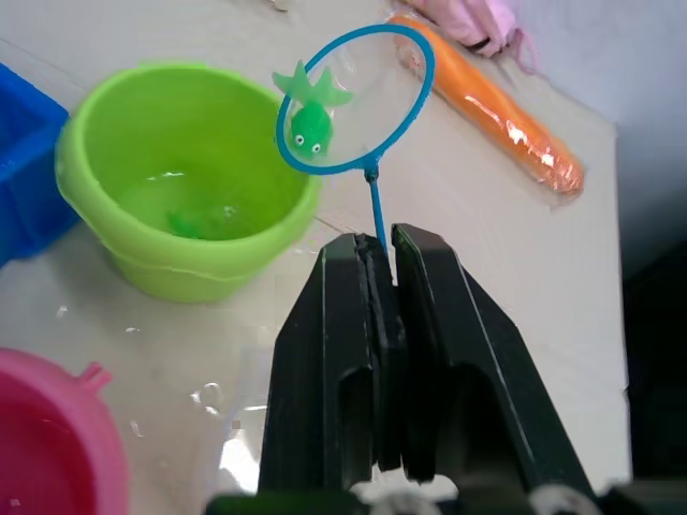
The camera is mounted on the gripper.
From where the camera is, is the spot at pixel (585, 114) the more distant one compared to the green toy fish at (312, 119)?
yes
